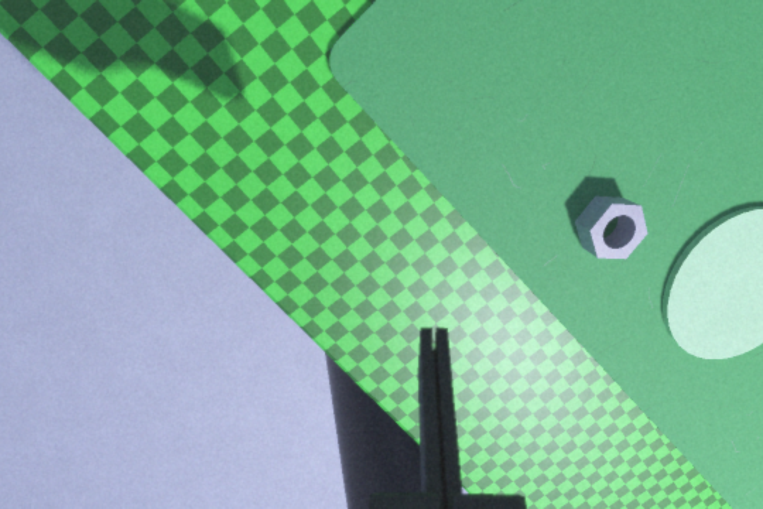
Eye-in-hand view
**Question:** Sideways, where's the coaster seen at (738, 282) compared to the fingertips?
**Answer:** Best guess: 16.9 cm to the right.

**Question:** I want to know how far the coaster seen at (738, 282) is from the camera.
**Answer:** About 27.1 cm from the camera.

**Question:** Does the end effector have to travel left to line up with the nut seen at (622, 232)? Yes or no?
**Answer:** No

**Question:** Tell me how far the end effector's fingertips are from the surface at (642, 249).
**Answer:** I estimate 16.3 cm.

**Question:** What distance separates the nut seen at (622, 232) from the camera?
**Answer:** About 24.3 cm.

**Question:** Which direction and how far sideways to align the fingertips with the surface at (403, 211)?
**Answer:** 0.7 cm to the left.

